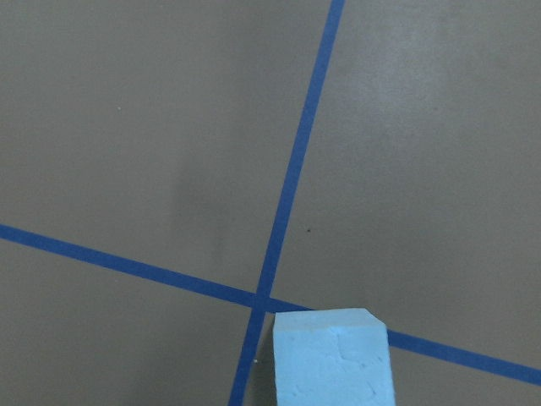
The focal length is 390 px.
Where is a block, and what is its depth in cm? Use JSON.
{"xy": [331, 353], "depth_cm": 20.4}
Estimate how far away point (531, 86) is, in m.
0.279
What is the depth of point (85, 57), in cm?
30.4
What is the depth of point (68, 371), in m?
0.272
